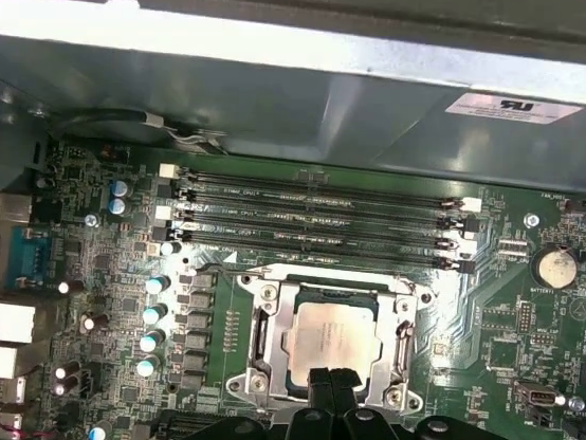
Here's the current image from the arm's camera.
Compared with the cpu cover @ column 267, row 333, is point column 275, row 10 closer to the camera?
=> Yes
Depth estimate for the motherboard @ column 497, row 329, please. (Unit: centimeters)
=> Approximately 21.7 cm
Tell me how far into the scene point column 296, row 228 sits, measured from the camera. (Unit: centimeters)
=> Approximately 21.6 cm
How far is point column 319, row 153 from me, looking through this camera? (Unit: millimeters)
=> Approximately 200 mm
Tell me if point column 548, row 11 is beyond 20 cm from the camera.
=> No
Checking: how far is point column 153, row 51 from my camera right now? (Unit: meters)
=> Approximately 0.070 m
